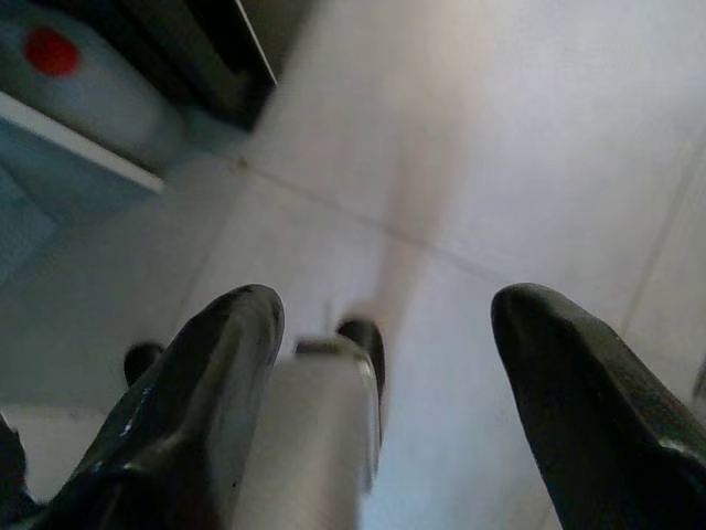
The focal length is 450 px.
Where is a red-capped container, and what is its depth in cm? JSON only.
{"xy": [66, 66], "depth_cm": 44.1}
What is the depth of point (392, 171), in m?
0.639
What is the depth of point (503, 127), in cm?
63.5
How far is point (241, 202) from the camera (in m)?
0.653
